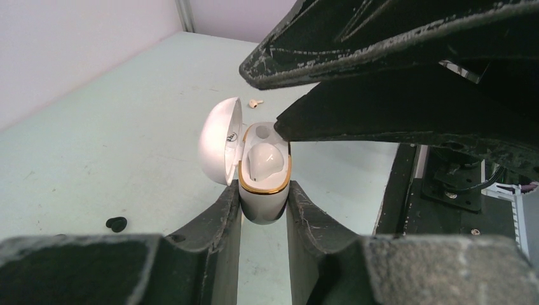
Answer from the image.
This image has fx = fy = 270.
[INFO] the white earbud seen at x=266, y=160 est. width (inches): 0.6
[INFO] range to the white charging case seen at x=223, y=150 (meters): 0.108
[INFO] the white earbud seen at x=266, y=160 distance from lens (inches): 4.4
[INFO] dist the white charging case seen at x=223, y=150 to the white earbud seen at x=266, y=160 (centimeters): 1.8
